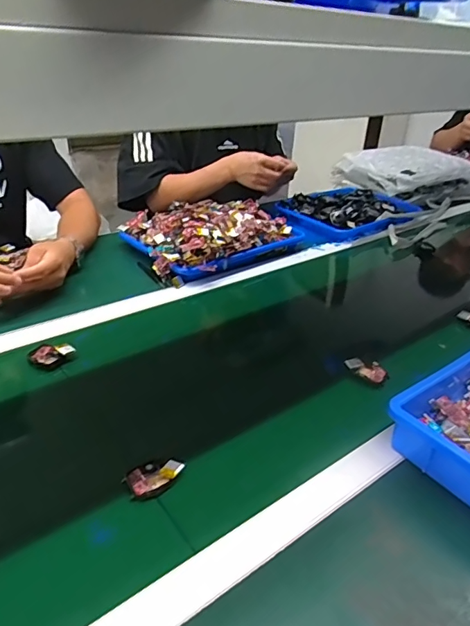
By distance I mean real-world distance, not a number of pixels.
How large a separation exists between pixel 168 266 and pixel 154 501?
1.509 ft

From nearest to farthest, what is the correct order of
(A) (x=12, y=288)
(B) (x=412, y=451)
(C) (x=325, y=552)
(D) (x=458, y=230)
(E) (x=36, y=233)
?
1. (C) (x=325, y=552)
2. (B) (x=412, y=451)
3. (A) (x=12, y=288)
4. (D) (x=458, y=230)
5. (E) (x=36, y=233)

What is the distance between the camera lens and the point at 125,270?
89.6 cm

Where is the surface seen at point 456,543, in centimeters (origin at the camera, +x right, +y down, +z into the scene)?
(21.5, 22.5, 46.9)

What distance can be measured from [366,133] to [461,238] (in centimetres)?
72.6

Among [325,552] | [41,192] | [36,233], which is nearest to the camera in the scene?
[325,552]

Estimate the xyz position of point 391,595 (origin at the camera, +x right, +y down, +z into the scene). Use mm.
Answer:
(133, 242, 411)

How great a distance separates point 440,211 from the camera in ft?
4.157

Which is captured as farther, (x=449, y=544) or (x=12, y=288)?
(x=12, y=288)

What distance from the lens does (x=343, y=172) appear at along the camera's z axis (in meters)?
1.408

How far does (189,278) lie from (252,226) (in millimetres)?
175

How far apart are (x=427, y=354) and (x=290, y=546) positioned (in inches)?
21.97

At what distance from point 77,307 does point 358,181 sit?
894mm

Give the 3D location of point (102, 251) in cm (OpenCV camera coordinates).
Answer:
(-25.6, -11.9, 93.4)

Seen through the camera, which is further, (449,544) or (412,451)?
(412,451)

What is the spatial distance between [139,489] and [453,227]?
149.1 centimetres

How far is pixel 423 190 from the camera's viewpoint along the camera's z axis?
4.406ft

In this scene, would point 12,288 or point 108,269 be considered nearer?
point 12,288

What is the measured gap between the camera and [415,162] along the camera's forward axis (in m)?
1.343

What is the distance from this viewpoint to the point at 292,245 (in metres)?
1.034

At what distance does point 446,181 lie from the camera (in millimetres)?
1355

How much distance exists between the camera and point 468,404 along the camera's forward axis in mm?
588

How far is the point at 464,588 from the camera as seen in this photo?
16.66 inches
